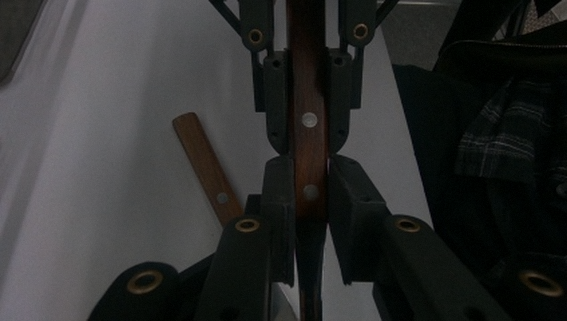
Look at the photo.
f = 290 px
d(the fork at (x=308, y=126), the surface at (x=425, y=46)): 101 centimetres.
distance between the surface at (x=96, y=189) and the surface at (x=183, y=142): 6 centimetres.
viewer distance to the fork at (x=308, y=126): 9 centimetres.
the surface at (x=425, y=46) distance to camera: 92 centimetres.
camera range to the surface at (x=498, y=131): 26 centimetres.
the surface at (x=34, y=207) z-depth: 16 centimetres.
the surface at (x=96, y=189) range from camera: 17 centimetres.
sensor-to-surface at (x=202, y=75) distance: 20 centimetres.
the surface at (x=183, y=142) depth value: 17 centimetres.
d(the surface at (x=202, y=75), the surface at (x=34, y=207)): 13 centimetres.
